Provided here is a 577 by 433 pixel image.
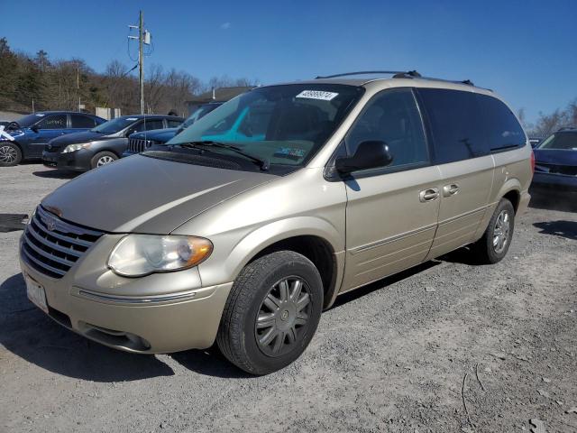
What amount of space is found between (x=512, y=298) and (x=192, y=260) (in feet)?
10.6

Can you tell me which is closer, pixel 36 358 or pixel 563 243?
pixel 36 358

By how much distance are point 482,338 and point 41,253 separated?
305 centimetres

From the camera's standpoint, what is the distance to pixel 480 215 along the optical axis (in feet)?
15.5

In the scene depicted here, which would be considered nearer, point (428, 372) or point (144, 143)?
point (428, 372)

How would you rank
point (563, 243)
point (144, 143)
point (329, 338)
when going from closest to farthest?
point (329, 338) → point (563, 243) → point (144, 143)

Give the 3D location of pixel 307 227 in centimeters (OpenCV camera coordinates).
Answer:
(12, 7, 298)

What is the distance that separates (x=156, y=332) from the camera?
2.53m

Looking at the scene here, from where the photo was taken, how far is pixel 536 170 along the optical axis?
9.02 meters

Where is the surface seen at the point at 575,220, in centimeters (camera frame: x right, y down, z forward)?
(472, 7, 805)

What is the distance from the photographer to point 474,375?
10.2 feet

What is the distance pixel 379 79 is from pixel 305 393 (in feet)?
7.80

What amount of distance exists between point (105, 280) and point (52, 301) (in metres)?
0.44

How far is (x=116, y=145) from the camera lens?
11266mm

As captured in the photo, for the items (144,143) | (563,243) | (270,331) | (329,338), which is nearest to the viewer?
(270,331)

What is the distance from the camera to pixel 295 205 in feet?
9.64

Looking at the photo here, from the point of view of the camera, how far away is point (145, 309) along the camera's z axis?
97.0 inches

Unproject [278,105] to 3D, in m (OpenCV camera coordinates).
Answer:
(-0.08, -0.88, 3.89)

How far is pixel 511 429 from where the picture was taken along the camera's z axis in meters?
2.58

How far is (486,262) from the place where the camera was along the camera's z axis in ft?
17.6

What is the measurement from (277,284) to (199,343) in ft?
1.80

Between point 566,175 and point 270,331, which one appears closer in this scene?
point 270,331

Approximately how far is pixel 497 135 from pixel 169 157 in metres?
3.34
